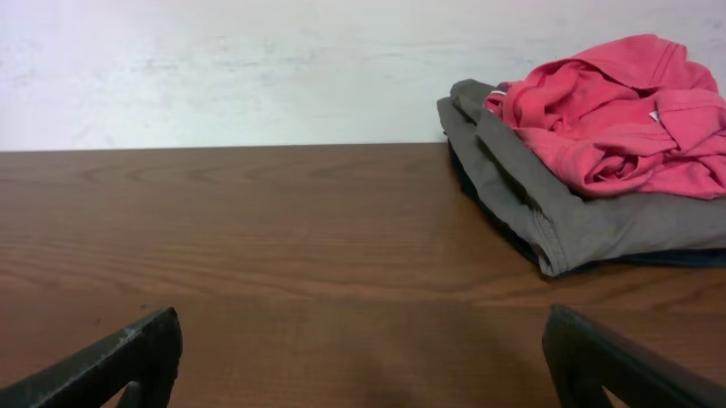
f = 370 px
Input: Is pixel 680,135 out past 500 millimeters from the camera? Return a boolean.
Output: false
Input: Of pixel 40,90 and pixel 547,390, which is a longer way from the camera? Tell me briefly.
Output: Pixel 40,90, it's more distant.
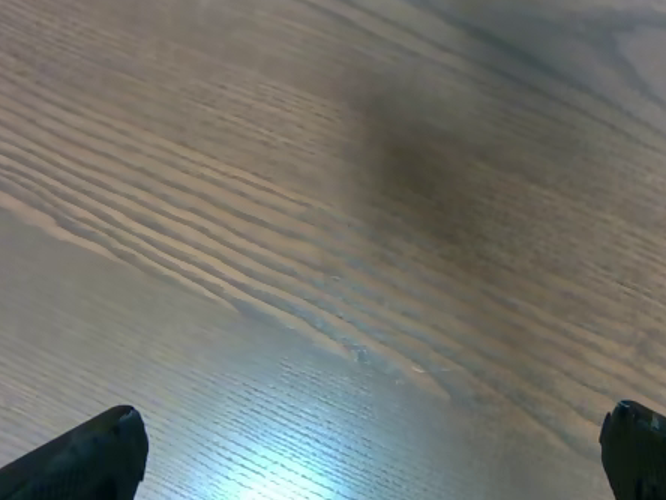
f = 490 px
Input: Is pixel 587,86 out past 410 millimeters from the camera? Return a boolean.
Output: false
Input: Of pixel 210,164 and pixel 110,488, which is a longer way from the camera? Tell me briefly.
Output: Pixel 210,164, it's more distant.
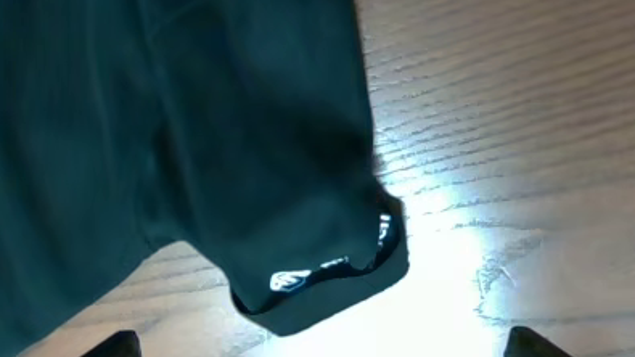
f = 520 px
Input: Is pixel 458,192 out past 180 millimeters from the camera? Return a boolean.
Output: true
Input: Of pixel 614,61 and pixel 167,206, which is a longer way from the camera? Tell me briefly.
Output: Pixel 167,206, it's more distant.
